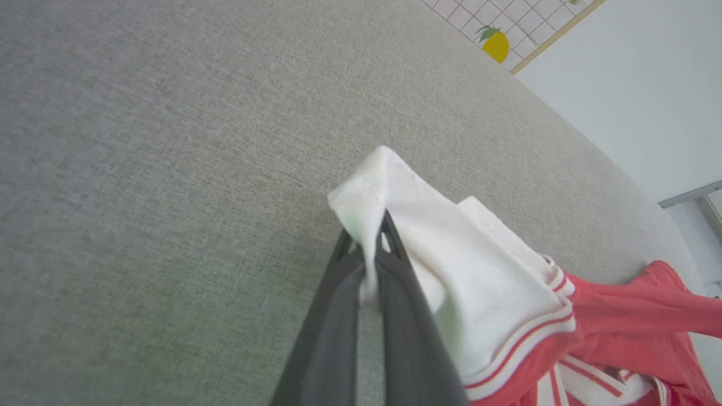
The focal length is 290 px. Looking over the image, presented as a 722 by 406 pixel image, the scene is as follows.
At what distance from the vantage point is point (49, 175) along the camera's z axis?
109 mm

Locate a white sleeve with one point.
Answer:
(455, 277)

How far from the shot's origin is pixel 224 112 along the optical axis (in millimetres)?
153

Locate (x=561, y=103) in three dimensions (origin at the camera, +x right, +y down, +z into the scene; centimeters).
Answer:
(76.6, -38.2, 110.3)

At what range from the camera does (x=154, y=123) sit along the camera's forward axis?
13.4cm

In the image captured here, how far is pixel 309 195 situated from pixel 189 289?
71 mm

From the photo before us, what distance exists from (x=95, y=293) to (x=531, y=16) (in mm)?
979

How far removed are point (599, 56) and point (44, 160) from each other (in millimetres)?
1315

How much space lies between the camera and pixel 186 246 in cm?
12.4

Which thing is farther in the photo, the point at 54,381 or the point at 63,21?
the point at 63,21

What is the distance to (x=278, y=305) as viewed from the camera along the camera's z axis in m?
0.13

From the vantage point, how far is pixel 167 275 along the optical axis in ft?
0.39

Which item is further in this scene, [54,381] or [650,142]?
[650,142]

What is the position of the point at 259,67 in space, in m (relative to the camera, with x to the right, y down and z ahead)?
(-0.062, -0.083, 0.174)

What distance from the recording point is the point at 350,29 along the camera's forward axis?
233 mm

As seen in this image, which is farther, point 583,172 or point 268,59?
point 583,172

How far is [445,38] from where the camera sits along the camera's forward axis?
0.32 m

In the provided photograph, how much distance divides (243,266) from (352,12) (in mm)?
226
